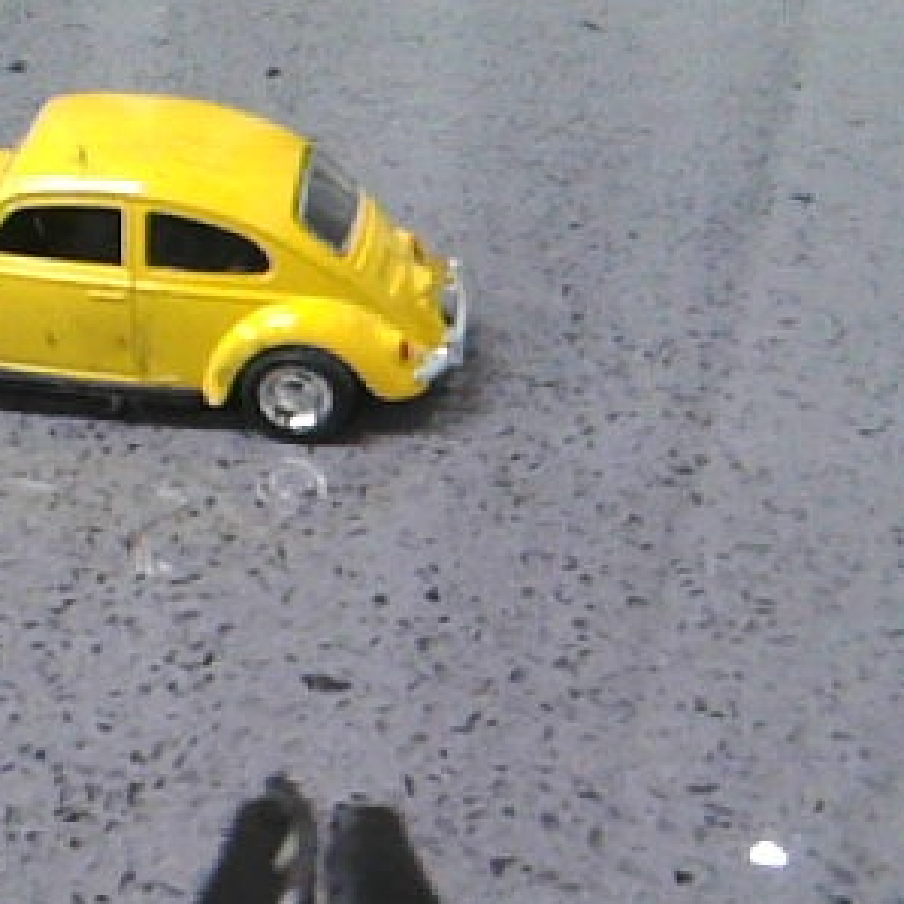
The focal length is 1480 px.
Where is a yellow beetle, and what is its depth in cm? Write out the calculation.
Position in the image: (158, 243)
Endpoints: (113, 385), (142, 96)
Size in the image = sqrt((142 - 113)^2 + (385 - 96)^2) = 290 px
Real size: about 4.7 cm
Distance = focal length * real size / size in the image = 1480 * 4.7 / 290 = 24.0 cm
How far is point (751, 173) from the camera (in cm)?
32.2
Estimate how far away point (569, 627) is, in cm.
20.3
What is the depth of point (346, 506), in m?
0.222
